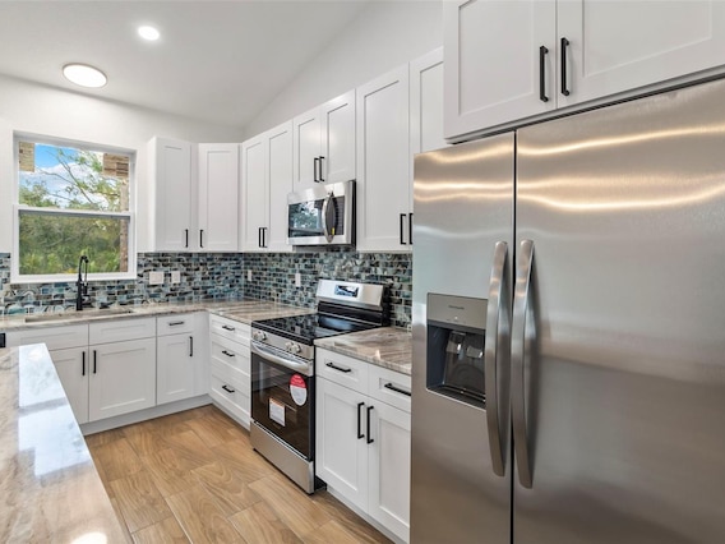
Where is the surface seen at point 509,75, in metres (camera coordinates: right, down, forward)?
(0.50, -0.67, 1.33)

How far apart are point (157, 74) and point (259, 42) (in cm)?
92

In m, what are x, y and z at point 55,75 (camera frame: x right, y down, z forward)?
(-2.40, -1.53, 3.17)

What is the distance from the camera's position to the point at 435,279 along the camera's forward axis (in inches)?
55.7

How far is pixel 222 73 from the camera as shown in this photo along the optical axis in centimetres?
342

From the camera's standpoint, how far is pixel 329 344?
2.10 m

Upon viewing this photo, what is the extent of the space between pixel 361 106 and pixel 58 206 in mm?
2815

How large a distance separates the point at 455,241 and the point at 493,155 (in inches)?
12.0

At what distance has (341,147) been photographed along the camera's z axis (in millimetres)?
2525

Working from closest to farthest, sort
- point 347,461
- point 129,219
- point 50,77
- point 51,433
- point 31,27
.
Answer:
1. point 51,433
2. point 347,461
3. point 31,27
4. point 50,77
5. point 129,219

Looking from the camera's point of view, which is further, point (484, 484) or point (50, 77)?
point (50, 77)

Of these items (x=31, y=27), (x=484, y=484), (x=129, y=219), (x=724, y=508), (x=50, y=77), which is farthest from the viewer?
(x=129, y=219)

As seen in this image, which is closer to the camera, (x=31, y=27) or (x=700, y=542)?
(x=700, y=542)

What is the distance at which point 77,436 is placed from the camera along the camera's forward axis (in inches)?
40.5

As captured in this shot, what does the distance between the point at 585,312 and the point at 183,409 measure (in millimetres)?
3503

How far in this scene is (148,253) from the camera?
3800mm

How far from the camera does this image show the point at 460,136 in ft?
4.94

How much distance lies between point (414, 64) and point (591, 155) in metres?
1.30

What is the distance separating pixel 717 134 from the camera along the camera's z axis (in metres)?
0.84

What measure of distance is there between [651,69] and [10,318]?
4.05 metres

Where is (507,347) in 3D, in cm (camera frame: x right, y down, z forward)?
(43, 22, 115)

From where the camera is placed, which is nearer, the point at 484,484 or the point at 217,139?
the point at 484,484

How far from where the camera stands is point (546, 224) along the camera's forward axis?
1.11 m
